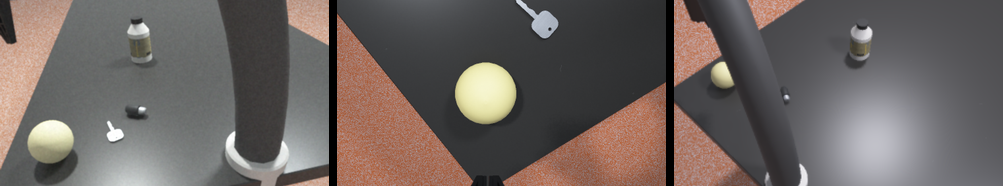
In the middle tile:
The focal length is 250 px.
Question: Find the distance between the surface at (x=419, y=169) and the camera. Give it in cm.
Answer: 101.5 cm

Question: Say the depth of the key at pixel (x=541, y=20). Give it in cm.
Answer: 28.3 cm

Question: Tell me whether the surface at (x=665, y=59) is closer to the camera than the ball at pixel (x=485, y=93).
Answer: No

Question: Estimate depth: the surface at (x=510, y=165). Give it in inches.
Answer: 13.1 in

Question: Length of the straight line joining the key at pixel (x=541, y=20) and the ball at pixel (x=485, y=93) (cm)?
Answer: 11.2 cm

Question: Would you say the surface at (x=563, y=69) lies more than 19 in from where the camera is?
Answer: No

